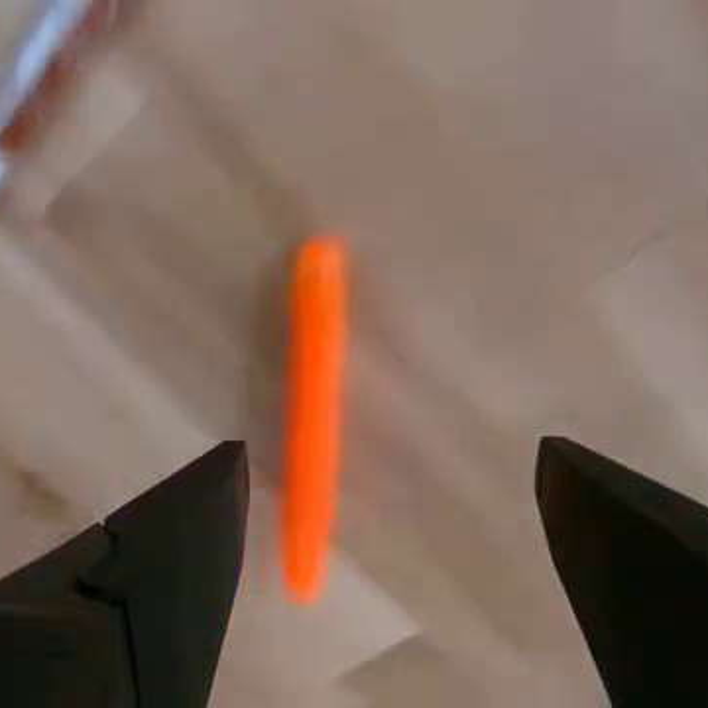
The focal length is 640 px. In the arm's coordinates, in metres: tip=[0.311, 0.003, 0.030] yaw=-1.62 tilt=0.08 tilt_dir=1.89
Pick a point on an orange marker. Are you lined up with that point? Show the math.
Orange marker: at (317, 297)
Going straight down, the gripper lands at: (397, 353)
Offset right in the picture ≈ -0.018 m
Offset up in the picture ≈ 0.017 m
Picture right, in the arm's axes = (cos(yaw), sin(yaw)) = (cos(-1.62), sin(-1.62)) = (-0.049, -0.999)
Picture up, in the arm's axes = (-sin(yaw), cos(yaw)) = (0.999, -0.049)
Move = offset right · picture right + offset up · picture up = -0.018 · (-0.049, -0.999) + 0.017 · (0.999, -0.049) = (0.018, 0.017) m
Goal = tip + move = (0.311, 0.003) + (0.018, 0.017) = (0.329, 0.020) m
Distance to move = √(0.018² + 0.017²) = 0.025 m
Lined up (within 0.02 m)? 0.025 ≥ 0.02, so no
